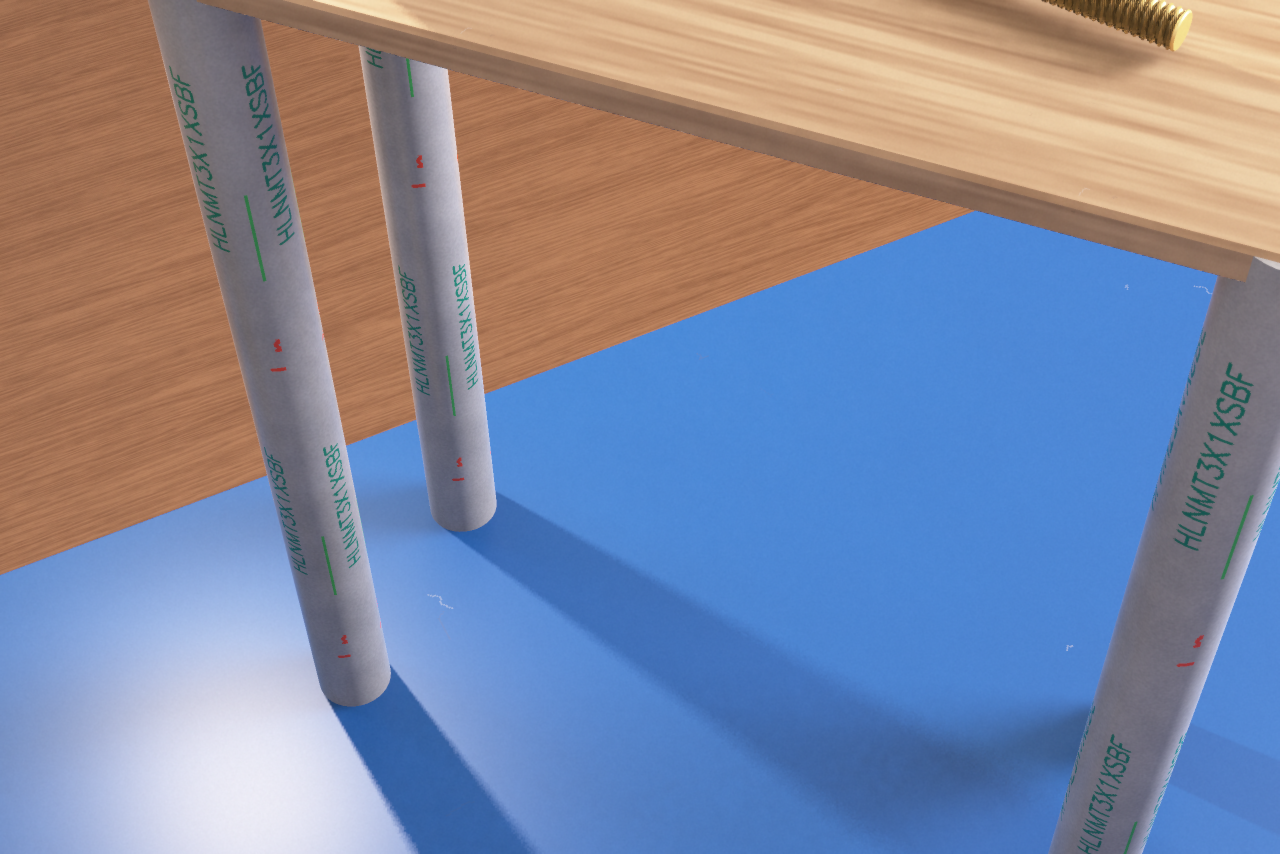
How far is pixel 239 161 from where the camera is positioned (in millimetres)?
403

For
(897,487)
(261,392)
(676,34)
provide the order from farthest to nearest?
(897,487)
(261,392)
(676,34)

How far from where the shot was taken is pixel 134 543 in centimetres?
60.0

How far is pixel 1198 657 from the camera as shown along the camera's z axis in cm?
39.1

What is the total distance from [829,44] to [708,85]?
0.083 feet

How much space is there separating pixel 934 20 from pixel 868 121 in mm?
32

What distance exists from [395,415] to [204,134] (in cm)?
140.6

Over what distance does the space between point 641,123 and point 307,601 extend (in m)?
1.599

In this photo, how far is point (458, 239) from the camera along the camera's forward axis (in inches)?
20.27

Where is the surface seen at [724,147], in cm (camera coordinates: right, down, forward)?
(9.1, -30.0, 204.5)

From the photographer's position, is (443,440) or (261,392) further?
(443,440)

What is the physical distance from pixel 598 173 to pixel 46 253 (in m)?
0.575

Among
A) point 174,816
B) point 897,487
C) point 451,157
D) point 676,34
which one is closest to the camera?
point 676,34

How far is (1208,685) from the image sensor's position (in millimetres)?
559

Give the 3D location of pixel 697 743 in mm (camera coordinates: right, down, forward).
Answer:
(17, 91, 549)

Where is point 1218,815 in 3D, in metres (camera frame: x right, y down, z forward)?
(0.161, 0.108, 0.531)

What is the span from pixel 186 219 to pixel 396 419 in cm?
37.2

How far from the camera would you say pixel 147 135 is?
207.3cm

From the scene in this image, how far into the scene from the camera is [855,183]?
200.4 cm

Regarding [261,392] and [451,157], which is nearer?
[261,392]

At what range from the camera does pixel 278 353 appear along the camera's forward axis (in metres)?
0.447

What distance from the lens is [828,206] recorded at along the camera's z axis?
1981 mm

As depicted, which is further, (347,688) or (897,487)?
(897,487)
